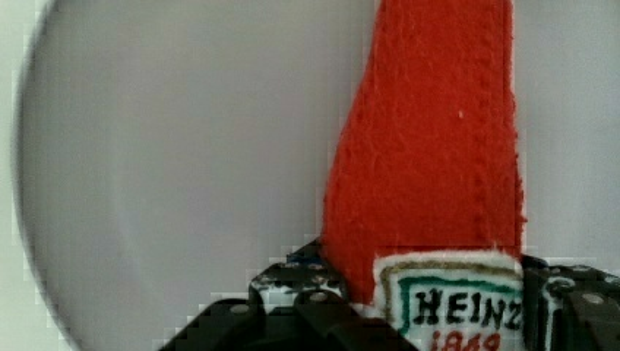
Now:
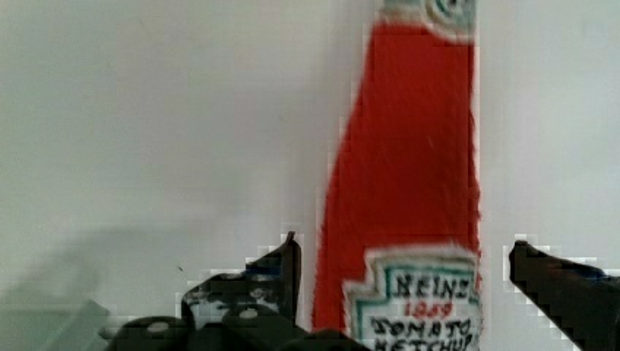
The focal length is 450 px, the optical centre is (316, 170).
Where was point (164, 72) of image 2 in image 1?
out of view
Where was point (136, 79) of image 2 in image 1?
out of view
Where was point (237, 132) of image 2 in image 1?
out of view
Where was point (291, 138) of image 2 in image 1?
out of view
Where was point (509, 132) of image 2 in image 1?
out of view
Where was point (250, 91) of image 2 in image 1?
out of view
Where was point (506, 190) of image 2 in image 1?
out of view
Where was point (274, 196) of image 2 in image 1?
out of view
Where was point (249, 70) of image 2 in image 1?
out of view
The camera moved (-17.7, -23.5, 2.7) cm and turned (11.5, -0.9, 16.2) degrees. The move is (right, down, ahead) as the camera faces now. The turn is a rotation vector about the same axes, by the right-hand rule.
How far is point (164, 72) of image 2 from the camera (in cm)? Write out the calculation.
Match in image 1: out of view, so can't triangulate
Depth ≈ 20.4 cm
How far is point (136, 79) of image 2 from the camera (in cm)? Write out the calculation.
Match in image 1: out of view, so can't triangulate
Depth ≈ 20.4 cm
